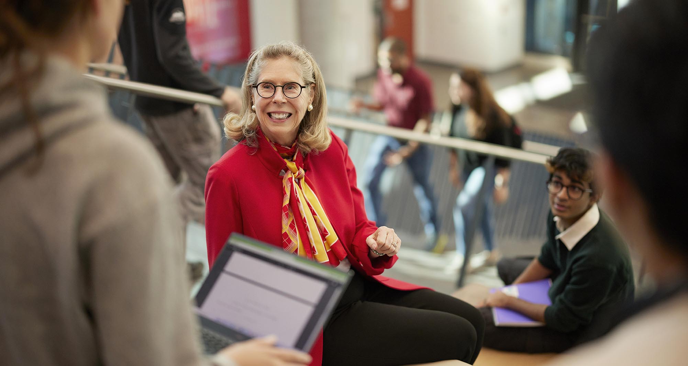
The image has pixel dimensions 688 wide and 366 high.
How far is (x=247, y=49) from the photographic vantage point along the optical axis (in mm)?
10359

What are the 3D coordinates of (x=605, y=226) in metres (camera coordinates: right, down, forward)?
(0.97, 0.16, 2.36)

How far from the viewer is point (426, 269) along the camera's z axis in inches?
209

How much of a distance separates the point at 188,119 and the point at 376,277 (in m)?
1.65

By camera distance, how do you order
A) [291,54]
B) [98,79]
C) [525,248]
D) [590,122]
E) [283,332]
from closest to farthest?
1. [590,122]
2. [283,332]
3. [291,54]
4. [98,79]
5. [525,248]

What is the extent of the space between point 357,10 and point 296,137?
31.7 ft

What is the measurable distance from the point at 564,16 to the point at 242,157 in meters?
11.4

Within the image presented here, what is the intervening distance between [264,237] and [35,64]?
53.3 inches

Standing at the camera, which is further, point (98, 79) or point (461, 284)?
point (461, 284)

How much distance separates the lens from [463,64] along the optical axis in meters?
12.9

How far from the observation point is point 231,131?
2311 mm

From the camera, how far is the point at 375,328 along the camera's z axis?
2086mm

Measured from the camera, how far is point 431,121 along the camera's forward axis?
6707mm

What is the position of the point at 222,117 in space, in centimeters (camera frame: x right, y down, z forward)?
(-83, -45, 434)

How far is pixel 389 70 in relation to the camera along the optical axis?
20.2 ft

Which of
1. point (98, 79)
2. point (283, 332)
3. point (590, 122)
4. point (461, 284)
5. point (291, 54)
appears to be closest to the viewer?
point (590, 122)

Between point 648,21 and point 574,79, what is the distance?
12.1 meters

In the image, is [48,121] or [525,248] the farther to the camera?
[525,248]

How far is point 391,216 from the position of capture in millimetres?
6992

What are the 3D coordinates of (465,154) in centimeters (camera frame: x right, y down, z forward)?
(99, -23, 516)

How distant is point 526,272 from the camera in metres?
2.73

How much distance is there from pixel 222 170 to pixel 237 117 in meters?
0.34

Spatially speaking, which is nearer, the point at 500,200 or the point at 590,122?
the point at 590,122
